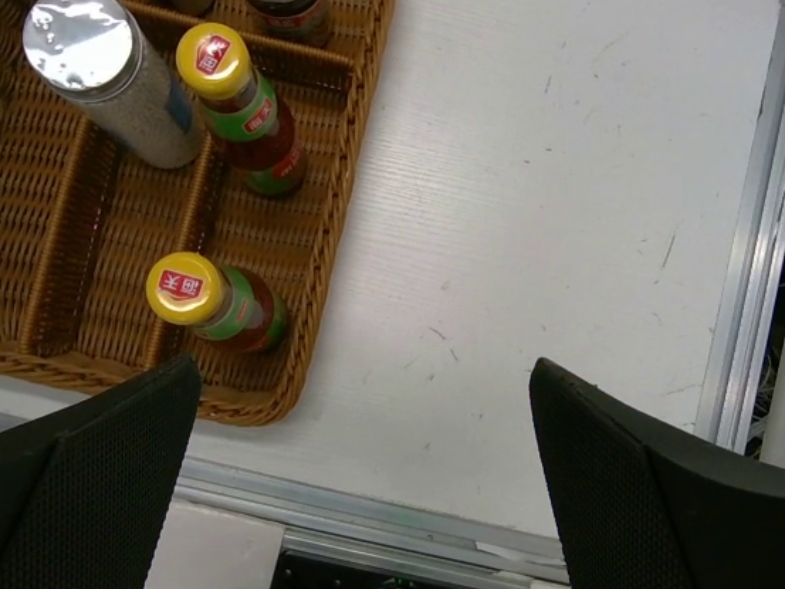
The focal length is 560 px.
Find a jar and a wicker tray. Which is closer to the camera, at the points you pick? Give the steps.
Jar: pixel (88, 48), depth ≈ 29.2 cm
Wicker tray: pixel (53, 220), depth ≈ 38.1 cm
Comparison: 29.2 < 38.1
Answer: jar
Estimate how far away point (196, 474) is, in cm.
44.1
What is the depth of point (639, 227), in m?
0.467
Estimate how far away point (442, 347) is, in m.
0.455
